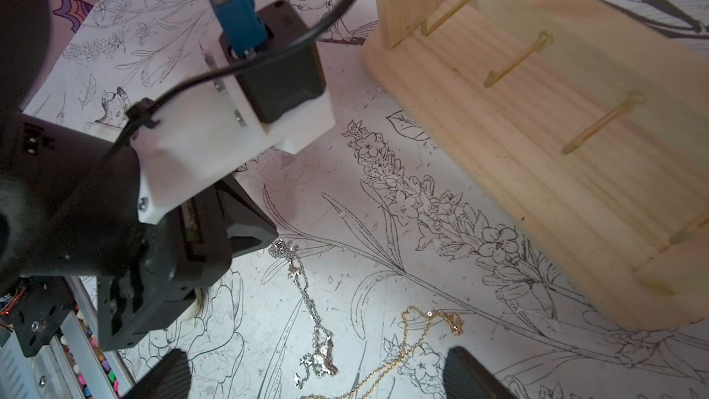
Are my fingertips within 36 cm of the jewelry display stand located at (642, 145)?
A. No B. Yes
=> B
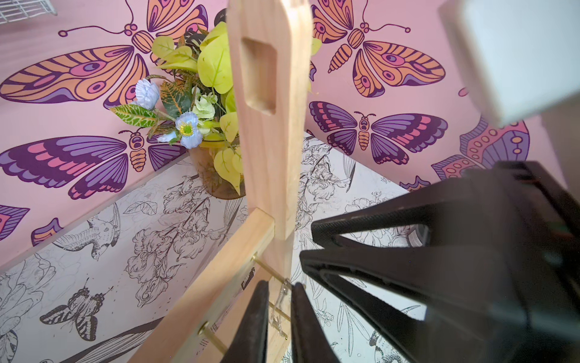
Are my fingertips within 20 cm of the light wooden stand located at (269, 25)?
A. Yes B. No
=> A
